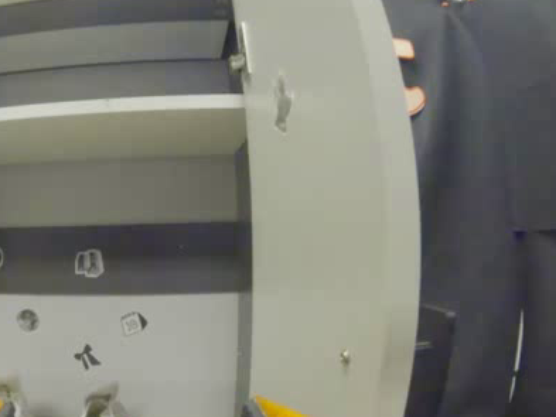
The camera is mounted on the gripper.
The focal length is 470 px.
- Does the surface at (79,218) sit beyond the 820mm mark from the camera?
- No.
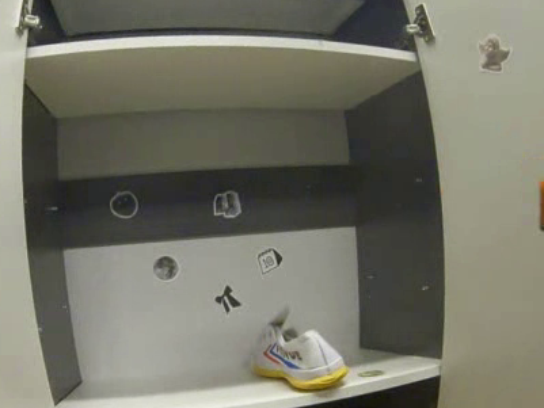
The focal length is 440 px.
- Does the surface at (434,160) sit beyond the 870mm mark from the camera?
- No.
